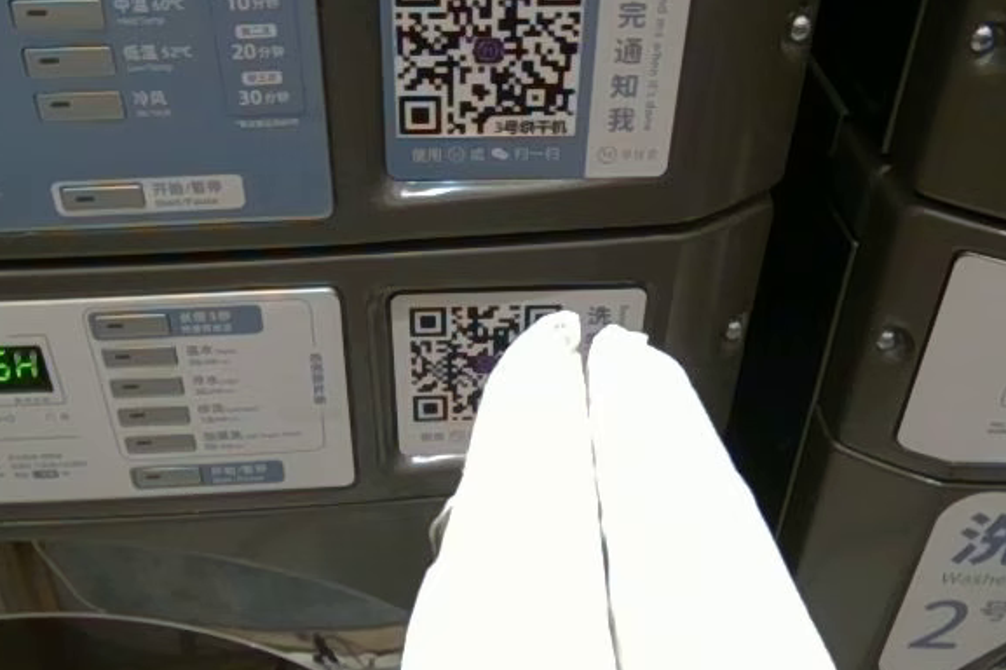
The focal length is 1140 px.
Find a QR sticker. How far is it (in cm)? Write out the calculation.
Position in the image: (489, 13)
Edges: (394, 47), (584, 47)
Apparent size = 584 - 394 = 190 px
True size ~ 6.3 cm
Distance from the camera = focal length * true size / apparent size = 1140 * 6.3 / 190 = 37.8 cm
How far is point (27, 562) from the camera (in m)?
0.529
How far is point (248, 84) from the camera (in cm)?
36.8
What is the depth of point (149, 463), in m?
0.477
